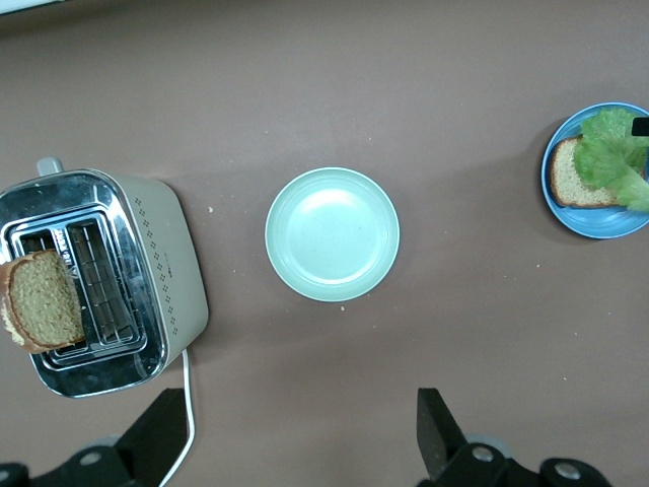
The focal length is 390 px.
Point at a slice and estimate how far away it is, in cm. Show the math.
Position in the image: (39, 299)
Endpoints: (24, 256), (51, 349)
Size in the image = √((51 − 24)² + (349 − 256)²) = 97 px
Real size ≈ 10.2 cm
Depth = focal length × real size / size in the image = 390 × 10.2 / 97 = 41.0 cm
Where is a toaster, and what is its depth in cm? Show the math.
Position in the image: (118, 230)
Endpoints: (71, 170), (137, 383)
Size in the image = √((137 − 71)² + (383 − 170)²) = 223 px
Real size ≈ 24.4 cm
Depth = focal length × real size / size in the image = 390 × 24.4 / 223 = 42.7 cm
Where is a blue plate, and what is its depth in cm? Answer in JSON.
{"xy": [614, 222], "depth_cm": 59.3}
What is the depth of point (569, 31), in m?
0.58
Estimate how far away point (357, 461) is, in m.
0.64
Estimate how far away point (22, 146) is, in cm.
58.8
